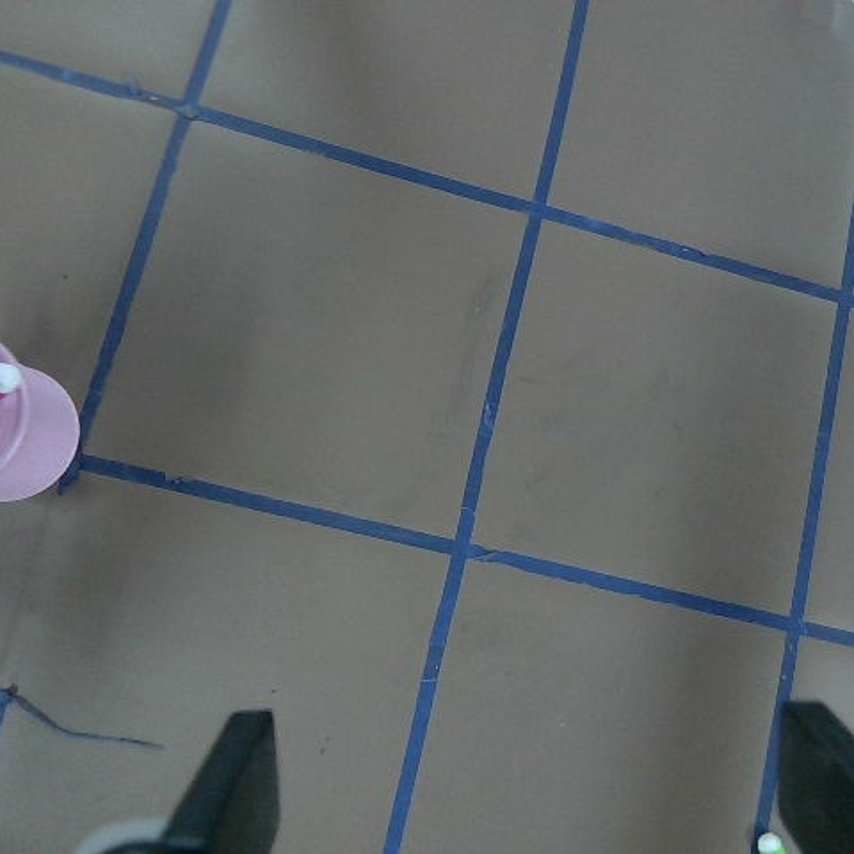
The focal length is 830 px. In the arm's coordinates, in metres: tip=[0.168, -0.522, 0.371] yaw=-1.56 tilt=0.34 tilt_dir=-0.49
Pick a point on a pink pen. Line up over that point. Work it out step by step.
Pink pen: pixel (0, 378)
Spot straight below the gripper: (387, 625)
Error right in the image ~ -0.199 m
Error up in the image ~ 0.131 m
Image right, in the arm's axes = (cos(yaw), sin(yaw)) = (cos(-1.56), sin(-1.56)) = (0.011, -1.000)
Image up, in the arm's axes = (-sin(yaw), cos(yaw)) = (1.000, 0.011)
Move = error right * image right + error up * image up = -0.199 * (0.011, -1.000) + 0.131 * (1.000, 0.011) = (0.129, 0.200) m
Goal = tip + move = (0.168, -0.522) + (0.129, 0.200) = (0.297, -0.322) m
Distance to move = sqrt(0.129**2 + 0.200**2) = 0.238 m
Lined up before moving (within 0.02 m)? 0.238 >= 0.02, so no
